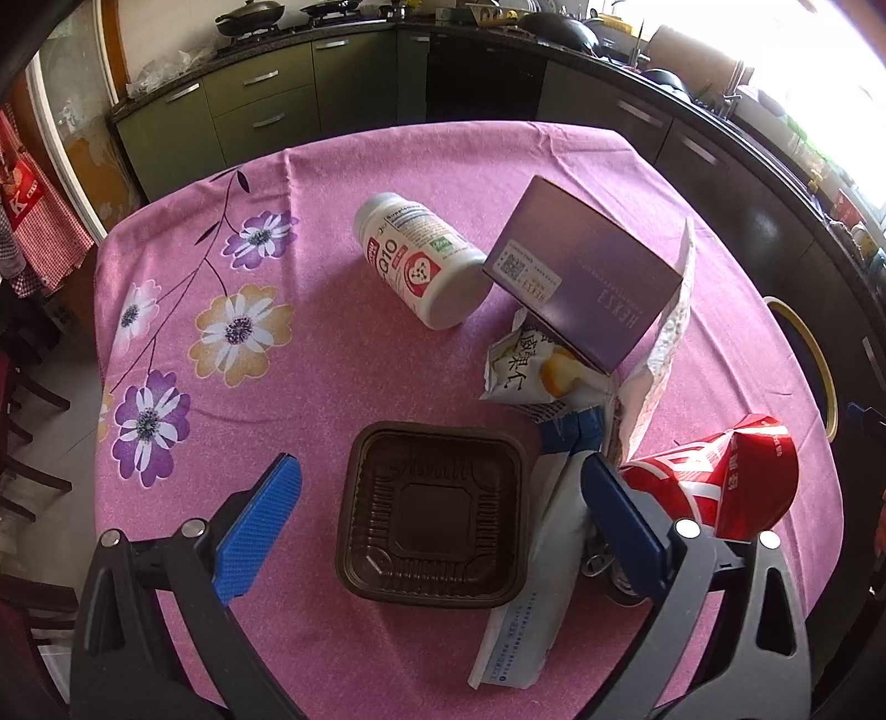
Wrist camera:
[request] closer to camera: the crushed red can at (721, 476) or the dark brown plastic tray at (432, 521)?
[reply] The crushed red can is closest.
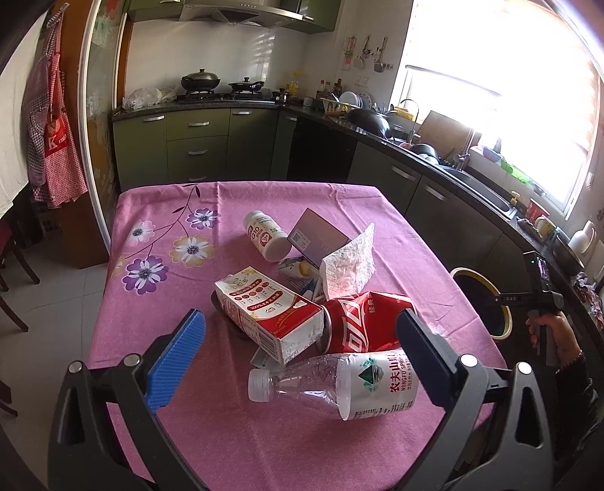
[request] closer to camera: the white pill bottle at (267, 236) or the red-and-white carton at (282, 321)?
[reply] The red-and-white carton is closest.
